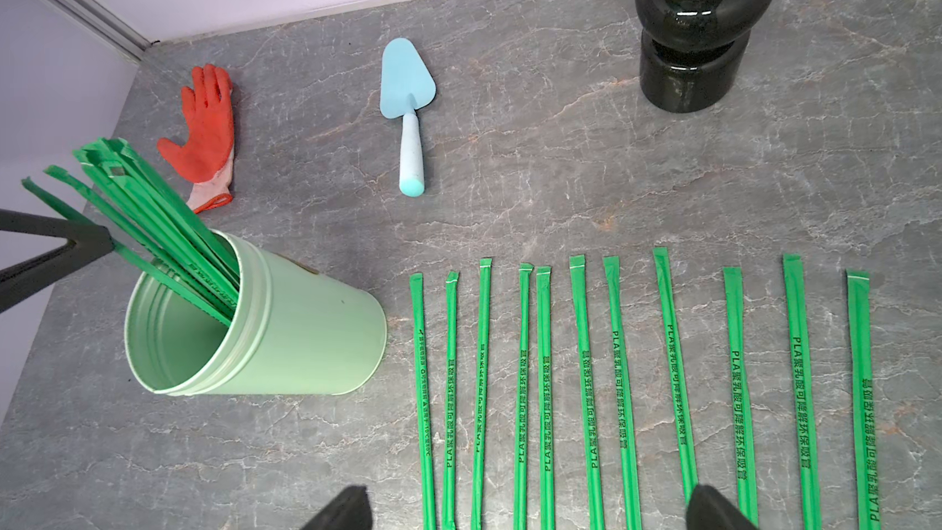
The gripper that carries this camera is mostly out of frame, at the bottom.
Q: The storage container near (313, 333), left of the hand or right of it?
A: I'm going with left.
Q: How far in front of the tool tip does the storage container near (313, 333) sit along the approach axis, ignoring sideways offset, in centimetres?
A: That'd be 19.7 centimetres.
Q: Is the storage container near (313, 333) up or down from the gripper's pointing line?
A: It's down.
